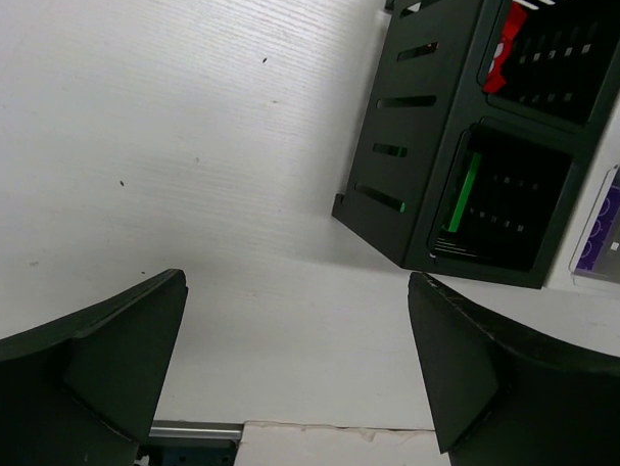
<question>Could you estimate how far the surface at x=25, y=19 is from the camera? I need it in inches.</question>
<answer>10.1 in</answer>
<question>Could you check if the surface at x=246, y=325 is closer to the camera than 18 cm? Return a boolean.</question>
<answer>false</answer>
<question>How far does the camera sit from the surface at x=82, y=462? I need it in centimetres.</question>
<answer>8.6 cm</answer>
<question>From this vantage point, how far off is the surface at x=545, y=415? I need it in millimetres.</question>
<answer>62 mm</answer>
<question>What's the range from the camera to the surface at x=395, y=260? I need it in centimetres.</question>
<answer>23.4 cm</answer>
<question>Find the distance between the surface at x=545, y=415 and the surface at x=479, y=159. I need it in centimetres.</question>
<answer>27.5 cm</answer>
